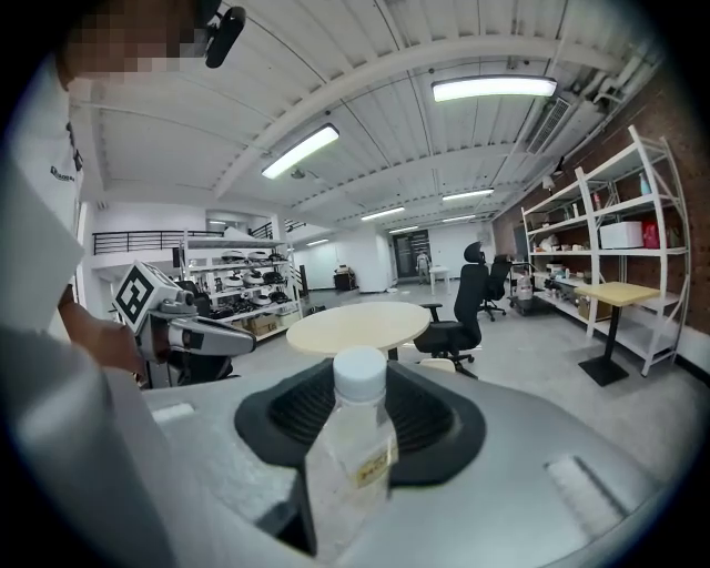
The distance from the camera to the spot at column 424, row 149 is 2.1 metres.
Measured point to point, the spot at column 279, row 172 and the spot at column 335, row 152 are 0.9 metres apart.
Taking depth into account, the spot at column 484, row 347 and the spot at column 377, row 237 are 4.2 metres apart.
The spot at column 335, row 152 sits 2.1 metres from the camera.
